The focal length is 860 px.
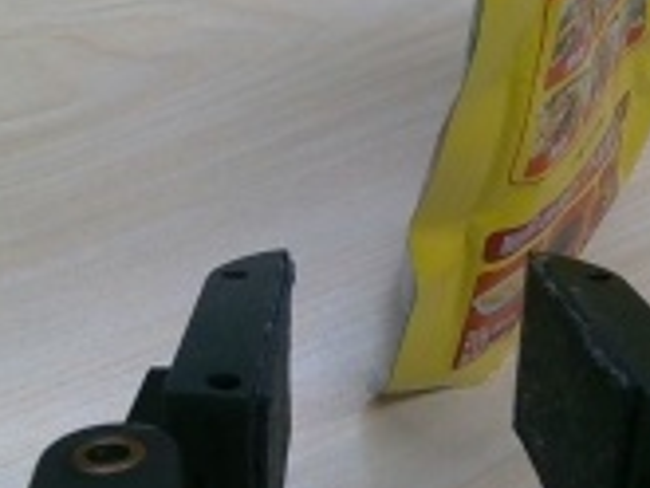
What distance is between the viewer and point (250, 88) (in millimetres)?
221

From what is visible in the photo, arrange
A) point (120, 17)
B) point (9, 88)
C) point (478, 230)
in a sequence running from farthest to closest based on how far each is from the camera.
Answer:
1. point (120, 17)
2. point (9, 88)
3. point (478, 230)

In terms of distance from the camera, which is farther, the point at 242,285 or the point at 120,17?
the point at 120,17

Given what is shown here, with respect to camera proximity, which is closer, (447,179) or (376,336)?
(447,179)

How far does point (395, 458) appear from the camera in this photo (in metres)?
0.160

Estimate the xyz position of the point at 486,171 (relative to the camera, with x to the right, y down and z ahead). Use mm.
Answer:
(23, -10, 121)

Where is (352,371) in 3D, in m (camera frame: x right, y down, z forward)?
(0.006, 0.026, 0.171)

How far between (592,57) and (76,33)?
0.477ft

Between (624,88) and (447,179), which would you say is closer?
(447,179)

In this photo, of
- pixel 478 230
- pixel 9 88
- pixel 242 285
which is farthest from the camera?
pixel 9 88

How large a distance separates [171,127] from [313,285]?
0.182 feet

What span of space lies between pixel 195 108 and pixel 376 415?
0.303ft

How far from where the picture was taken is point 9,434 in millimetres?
155

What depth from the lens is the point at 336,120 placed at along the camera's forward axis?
0.218 meters

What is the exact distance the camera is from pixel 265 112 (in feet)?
0.708

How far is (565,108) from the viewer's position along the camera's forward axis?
122 mm

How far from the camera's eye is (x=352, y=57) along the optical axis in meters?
0.234

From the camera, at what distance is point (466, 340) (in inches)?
5.95

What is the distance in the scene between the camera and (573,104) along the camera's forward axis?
0.409ft

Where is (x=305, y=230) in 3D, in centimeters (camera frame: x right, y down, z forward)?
(-0.4, -0.3, 19.4)

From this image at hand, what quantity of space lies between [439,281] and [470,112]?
3.3 cm

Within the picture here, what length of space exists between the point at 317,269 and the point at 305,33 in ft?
0.263

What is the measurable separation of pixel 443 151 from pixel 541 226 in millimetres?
35
